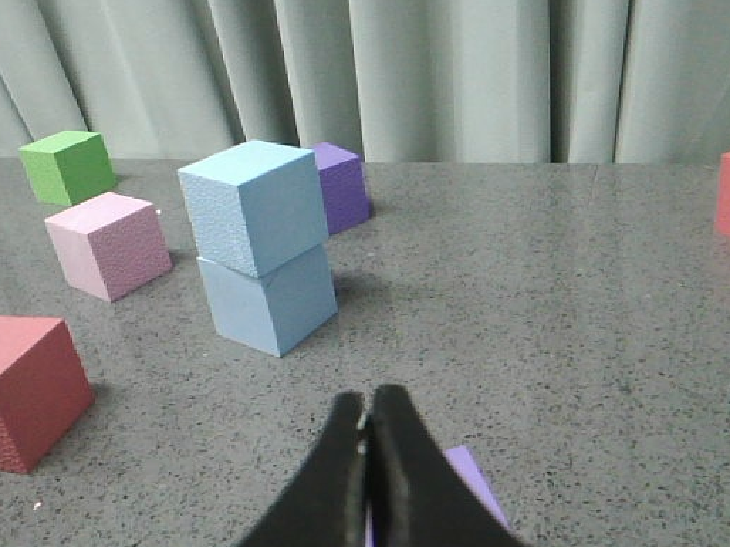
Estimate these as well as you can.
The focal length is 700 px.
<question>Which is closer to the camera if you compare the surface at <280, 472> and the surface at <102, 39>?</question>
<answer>surface at <280, 472></answer>
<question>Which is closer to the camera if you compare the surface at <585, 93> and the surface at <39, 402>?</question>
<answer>surface at <39, 402></answer>
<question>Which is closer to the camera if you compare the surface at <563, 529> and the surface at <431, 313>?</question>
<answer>surface at <563, 529></answer>
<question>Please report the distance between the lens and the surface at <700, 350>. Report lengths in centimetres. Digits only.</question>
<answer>40.0</answer>
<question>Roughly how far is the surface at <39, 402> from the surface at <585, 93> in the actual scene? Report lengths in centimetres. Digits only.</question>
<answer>50.4</answer>
